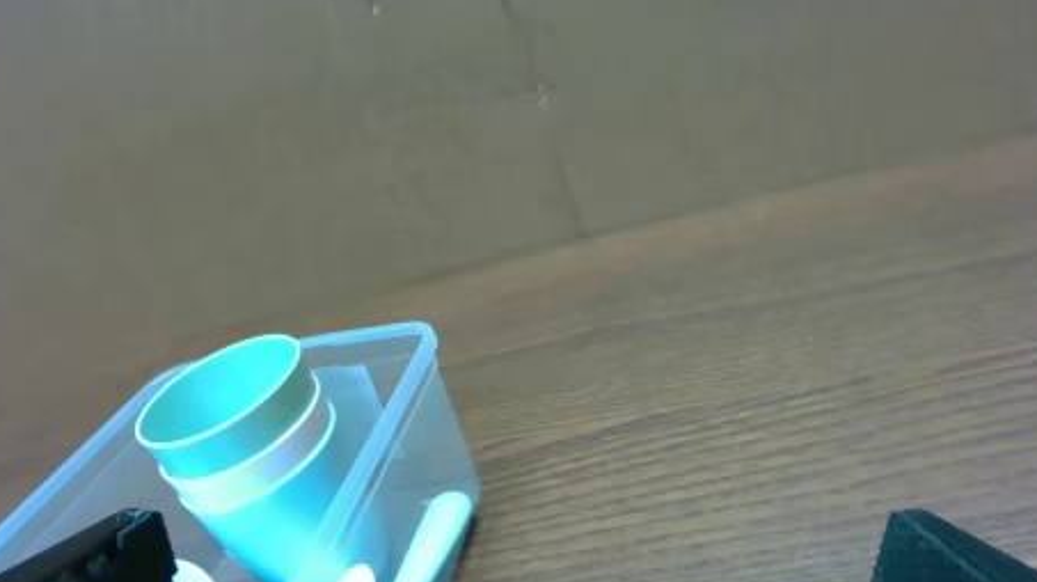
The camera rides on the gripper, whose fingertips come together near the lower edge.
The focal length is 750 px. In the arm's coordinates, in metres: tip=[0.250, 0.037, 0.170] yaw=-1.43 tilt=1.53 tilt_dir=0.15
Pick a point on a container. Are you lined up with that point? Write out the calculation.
Container: pixel (374, 363)
Spot straight below the gripper: below the image
Error right in the image ≈ -0.111 m
Error up in the image ≈ 0.248 m
Image right, in the arm's axes = (cos(yaw), sin(yaw)) = (cos(-1.43), sin(-1.43)) = (0.140, -0.990)
Image up, in the arm's axes = (-sin(yaw), cos(yaw)) = (0.990, 0.140)
Move = error right × image right + error up × image up = -0.111 × (0.140, -0.990) + 0.248 × (0.990, 0.140) = (0.230, 0.145) m
New position = tip + move = (0.250, 0.037) + (0.230, 0.145) = (0.480, 0.182) m
Distance to move = √(0.230² + 0.145²) = 0.272 m
Lined up (within 0.02 m)? 0.272 ≥ 0.02, so no
